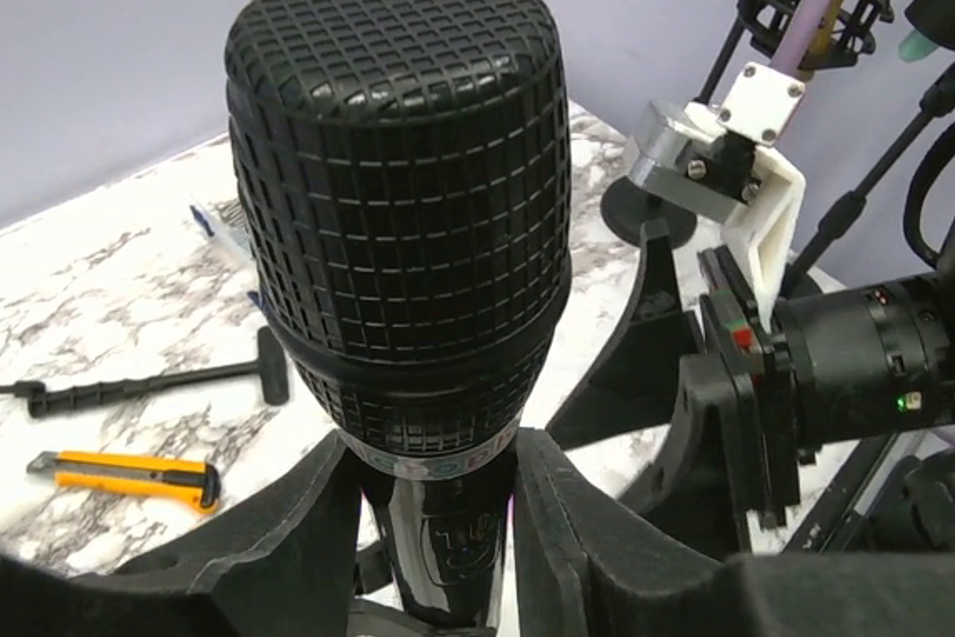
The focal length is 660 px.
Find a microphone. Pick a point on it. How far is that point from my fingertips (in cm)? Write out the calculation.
Where the fingertips would meet: at (444, 443), depth ≈ 14.9 cm
Microphone: at (399, 102), depth ≈ 6.5 cm
Ahead = object depth − fingertip depth = 6.5 − 14.9 = -8.4 cm
Right of the fingertips ≈ -0.1 cm
Down from the fingertips ≈ -4.5 cm
Total distance = √(ahead² + right² + down²) = √((-8.4)² + (-0.1)² + (-4.5)²) = 9.5 cm
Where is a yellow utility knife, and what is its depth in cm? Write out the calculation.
Location: (192, 482)
Edge pixels: (39, 456), (219, 491)
Size in the image = √((219 − 39)² + (491 − 456)²) = 183 px
Physical size ≈ 14.1 cm
Depth = focal length × physical size ÷ size in the image = 660 × 14.1 ÷ 183 = 50.9 cm
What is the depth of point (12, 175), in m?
0.608
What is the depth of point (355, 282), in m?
0.079
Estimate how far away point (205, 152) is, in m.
0.719
